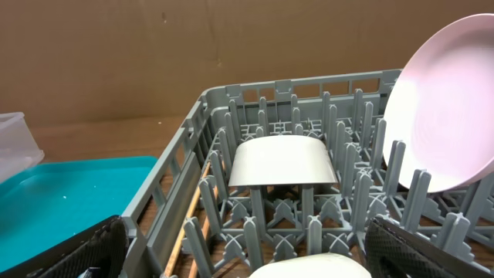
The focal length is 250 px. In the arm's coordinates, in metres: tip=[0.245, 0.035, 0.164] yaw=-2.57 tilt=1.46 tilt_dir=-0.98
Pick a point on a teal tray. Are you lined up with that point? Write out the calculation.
Teal tray: pixel (64, 195)
Spot straight below the gripper: below the picture
Gap right in the picture ~ -0.333 m
Gap up in the picture ~ 0.243 m
Picture right, in the arm's axes = (cos(yaw), sin(yaw)) = (cos(-2.57), sin(-2.57)) = (-0.841, -0.541)
Picture up, in the arm's axes = (-sin(yaw), cos(yaw)) = (0.541, -0.841)
Move = gap right * picture right + gap up * picture up = -0.333 * (-0.841, -0.541) + 0.243 * (0.541, -0.841) = (0.412, -0.024) m
Goal = tip + move = (0.245, 0.035) + (0.412, -0.024) = (0.657, 0.011) m
Length of the move = sqrt(0.412**2 + (-0.024)**2) = 0.413 m
Lined up (within 0.02 m)? 0.413 >= 0.02, so no
